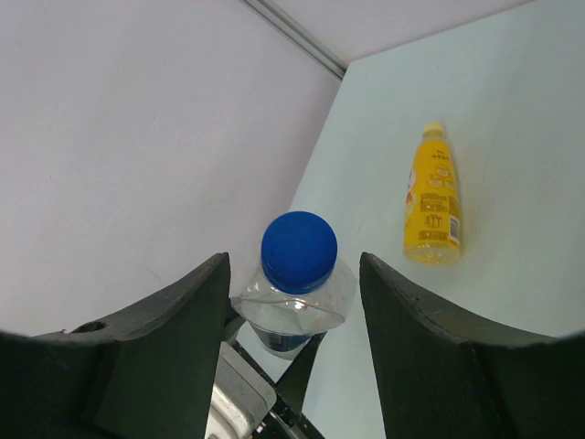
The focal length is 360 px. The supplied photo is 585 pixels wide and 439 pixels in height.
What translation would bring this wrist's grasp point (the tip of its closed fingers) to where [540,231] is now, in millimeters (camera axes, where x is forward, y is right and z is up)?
(244, 273, 6)

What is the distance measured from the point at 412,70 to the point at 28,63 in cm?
66.5

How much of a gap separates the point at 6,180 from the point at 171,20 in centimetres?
41.4

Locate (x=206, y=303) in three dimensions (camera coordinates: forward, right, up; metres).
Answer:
(0.111, -0.028, -0.025)

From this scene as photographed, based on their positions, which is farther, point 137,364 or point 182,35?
point 182,35

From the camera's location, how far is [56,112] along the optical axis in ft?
2.021

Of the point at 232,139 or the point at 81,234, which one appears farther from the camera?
the point at 232,139

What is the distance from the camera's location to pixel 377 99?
717 millimetres

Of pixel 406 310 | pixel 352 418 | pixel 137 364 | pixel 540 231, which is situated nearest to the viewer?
pixel 137 364

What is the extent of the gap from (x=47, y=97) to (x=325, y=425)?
704 mm

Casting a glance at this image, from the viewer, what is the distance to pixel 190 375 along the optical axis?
0.314 feet

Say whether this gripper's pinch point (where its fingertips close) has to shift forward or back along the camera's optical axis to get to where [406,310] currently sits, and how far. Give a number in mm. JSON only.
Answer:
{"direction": "back", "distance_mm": 62}

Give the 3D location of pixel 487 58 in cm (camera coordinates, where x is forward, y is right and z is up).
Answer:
(53.7, 29.0, 24.9)

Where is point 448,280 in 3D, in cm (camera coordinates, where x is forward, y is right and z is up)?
(46.0, 19.6, -7.5)

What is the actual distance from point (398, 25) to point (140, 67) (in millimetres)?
496

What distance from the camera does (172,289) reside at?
10.4 cm

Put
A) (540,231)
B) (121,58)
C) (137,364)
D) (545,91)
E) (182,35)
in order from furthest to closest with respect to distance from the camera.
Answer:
(182,35), (121,58), (545,91), (540,231), (137,364)

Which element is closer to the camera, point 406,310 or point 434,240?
point 406,310

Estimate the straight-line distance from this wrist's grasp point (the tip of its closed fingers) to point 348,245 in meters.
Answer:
0.489

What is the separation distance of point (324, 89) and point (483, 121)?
473 millimetres

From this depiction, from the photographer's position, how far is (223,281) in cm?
13.4

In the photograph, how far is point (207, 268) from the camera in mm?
125

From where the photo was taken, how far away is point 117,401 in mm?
61

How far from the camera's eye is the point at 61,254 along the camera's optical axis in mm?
655

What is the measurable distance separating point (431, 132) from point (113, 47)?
0.578m

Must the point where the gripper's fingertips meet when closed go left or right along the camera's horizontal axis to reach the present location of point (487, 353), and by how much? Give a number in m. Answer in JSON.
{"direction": "right", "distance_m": 0.027}

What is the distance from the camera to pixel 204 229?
2.585ft
